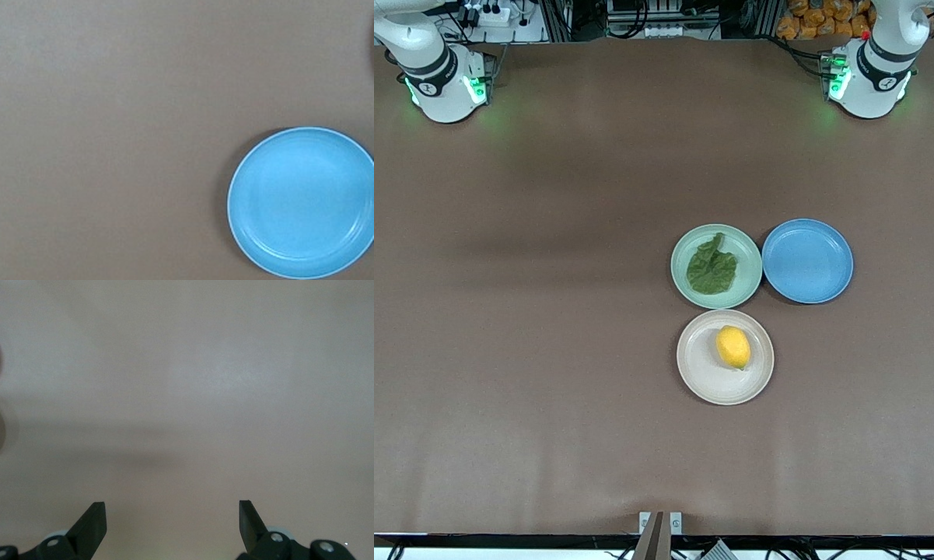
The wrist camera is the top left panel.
Estimate the distance from the camera to the point at (x=71, y=148). (Unit: inches) Leave out the unit.
24.8

What is the depth value of the point at (x=144, y=8)? (Unit: inches) Leave out the unit.
23.8

Find the depth of the point at (x=365, y=123). (Unit: inches) Leave out the unit.
24.7

How far into the scene is the point at (x=63, y=30), counting from the camera? (Unit: inches) Leave out the unit.
23.9

What's the camera depth reading for the point at (x=61, y=5)? (Unit: inches) Leave out the unit.
23.7

Estimate depth: the point at (x=152, y=173). (Unit: inches) Leave out the unit.
25.0

